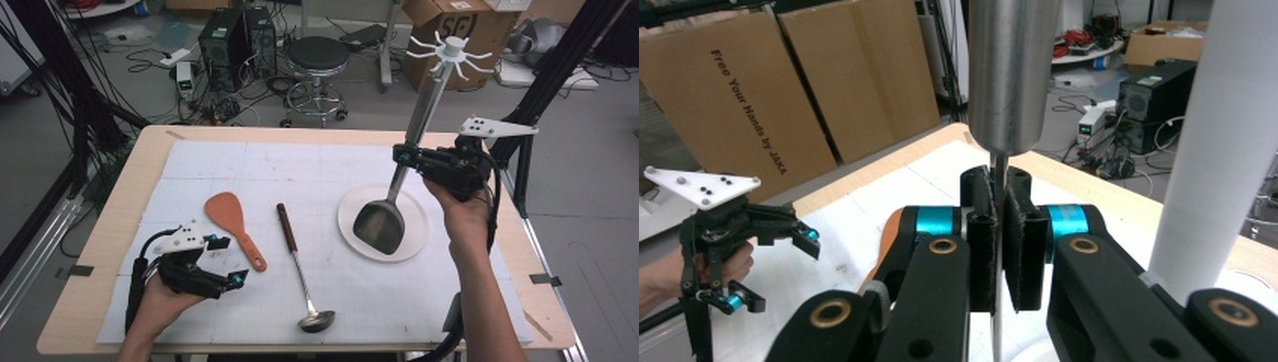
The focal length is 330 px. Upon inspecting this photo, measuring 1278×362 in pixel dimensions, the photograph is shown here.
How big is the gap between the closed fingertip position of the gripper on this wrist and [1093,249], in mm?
49

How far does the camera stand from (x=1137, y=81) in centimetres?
157.4

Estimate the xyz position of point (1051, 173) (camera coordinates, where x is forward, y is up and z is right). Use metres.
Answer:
(0.594, 0.014, 0.167)

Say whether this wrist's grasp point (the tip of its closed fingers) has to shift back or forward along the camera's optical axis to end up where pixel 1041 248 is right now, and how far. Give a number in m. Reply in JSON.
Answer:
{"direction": "back", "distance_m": 0.032}

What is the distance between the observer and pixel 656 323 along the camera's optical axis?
1291mm

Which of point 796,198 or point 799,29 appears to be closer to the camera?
point 799,29

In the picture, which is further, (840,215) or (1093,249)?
(840,215)

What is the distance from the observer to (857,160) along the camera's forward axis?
7.105 ft

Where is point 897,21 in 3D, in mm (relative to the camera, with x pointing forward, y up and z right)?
(1983, 962, -373)

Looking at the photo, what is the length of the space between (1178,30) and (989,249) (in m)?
3.030

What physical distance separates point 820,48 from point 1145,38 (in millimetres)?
2280

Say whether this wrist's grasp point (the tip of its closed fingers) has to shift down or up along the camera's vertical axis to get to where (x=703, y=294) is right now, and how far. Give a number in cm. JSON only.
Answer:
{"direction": "down", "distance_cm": 10.4}

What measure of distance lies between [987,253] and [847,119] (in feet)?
6.922

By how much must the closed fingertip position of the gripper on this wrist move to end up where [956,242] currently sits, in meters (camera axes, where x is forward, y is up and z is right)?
(-0.042, -0.007, -0.009)

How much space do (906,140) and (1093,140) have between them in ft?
4.000

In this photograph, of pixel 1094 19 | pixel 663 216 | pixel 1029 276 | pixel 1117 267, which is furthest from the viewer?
pixel 1094 19

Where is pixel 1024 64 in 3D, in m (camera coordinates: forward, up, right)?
(0.077, 0.027, 0.015)

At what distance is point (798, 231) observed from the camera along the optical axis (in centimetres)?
40.4

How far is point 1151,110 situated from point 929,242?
69.68 inches

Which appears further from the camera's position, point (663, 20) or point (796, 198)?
point (796, 198)

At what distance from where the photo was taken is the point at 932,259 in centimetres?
6.4

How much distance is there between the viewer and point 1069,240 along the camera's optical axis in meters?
0.070

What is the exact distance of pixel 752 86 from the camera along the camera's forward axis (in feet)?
5.596

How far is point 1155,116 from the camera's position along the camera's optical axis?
1569 millimetres

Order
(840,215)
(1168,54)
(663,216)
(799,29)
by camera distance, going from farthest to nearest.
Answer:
(1168,54) > (663,216) > (799,29) > (840,215)

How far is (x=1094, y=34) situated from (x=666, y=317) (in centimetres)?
351.8

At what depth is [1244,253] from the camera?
0.383 m
